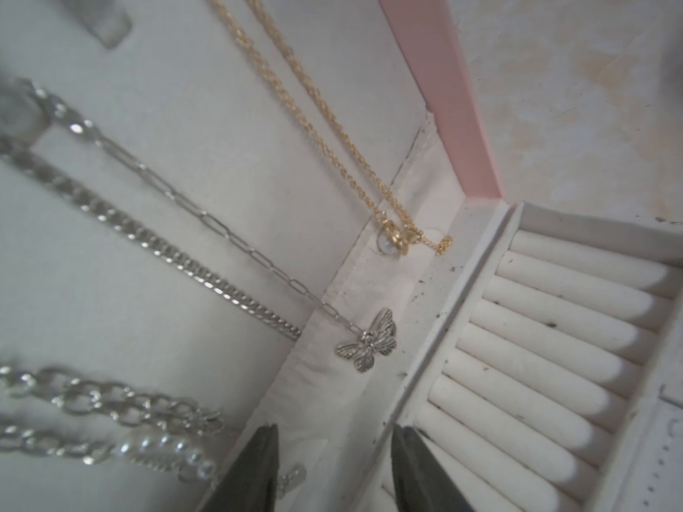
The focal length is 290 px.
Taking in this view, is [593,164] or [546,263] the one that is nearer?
[546,263]

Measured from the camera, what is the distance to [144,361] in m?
0.068

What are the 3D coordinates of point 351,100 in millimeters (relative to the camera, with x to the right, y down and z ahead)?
(3, -47, 96)

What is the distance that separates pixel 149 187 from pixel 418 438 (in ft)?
0.318

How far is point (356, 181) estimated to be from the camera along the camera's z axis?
0.104 meters

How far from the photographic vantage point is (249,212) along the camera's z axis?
3.19 inches

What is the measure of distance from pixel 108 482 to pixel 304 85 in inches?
4.41

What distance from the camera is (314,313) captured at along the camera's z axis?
0.102m

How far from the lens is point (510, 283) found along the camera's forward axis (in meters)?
0.136

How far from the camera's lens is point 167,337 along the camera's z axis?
0.230ft

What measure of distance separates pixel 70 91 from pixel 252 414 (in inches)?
3.54

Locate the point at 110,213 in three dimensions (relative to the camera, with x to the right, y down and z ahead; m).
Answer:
(-0.052, -0.009, 0.062)

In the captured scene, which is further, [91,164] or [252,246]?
[252,246]

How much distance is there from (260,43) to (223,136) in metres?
0.025

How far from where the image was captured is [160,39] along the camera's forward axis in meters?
0.061

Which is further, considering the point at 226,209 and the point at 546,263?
the point at 546,263

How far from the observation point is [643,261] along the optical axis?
0.121m
